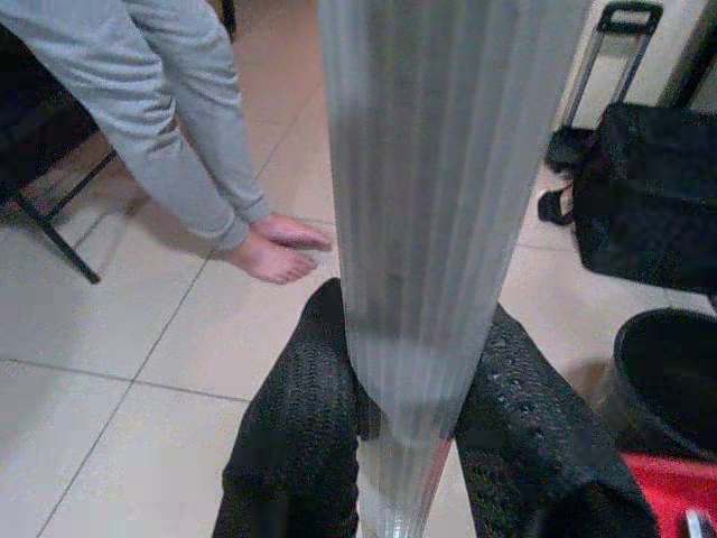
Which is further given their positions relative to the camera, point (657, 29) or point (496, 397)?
point (657, 29)

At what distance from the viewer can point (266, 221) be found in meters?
1.135

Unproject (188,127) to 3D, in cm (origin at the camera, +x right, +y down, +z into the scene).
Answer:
(-38.8, -31.5, 101.2)

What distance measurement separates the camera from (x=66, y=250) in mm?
1019

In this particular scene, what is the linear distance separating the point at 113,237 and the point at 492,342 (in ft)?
4.318

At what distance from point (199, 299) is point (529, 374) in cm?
106.5

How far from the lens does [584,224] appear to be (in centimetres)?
116.8

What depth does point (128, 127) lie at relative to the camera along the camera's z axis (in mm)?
828

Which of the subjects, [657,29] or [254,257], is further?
[657,29]

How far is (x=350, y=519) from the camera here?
0.214ft

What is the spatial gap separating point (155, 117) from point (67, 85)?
0.465 feet

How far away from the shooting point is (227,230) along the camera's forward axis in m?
1.038

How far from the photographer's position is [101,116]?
81.6 cm

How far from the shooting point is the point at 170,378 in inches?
35.96

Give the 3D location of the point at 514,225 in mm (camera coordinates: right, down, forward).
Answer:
(18, -5, 55)

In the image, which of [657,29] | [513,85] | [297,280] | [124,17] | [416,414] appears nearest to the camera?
[513,85]

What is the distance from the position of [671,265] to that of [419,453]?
3.959 ft
